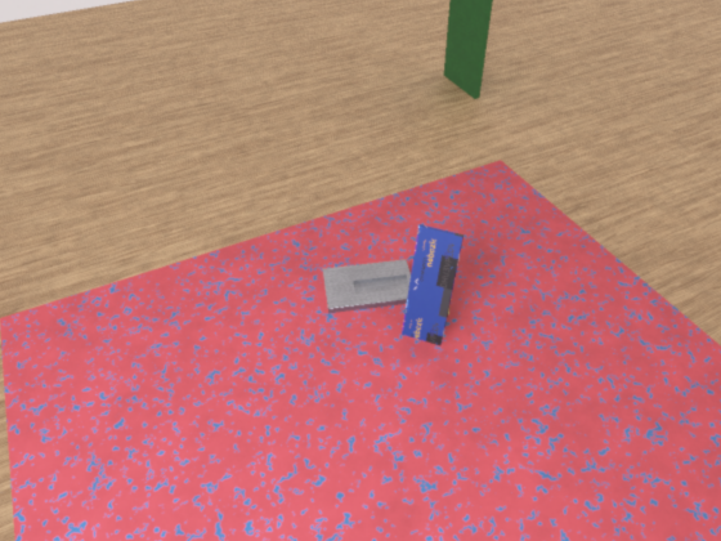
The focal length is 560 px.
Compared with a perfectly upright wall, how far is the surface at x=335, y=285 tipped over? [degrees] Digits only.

90

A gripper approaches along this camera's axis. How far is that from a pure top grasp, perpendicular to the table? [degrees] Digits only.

46

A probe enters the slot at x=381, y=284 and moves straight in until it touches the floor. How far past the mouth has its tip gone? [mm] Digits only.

8

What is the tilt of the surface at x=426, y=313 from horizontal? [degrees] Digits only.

71

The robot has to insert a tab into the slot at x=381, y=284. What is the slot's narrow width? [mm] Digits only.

35

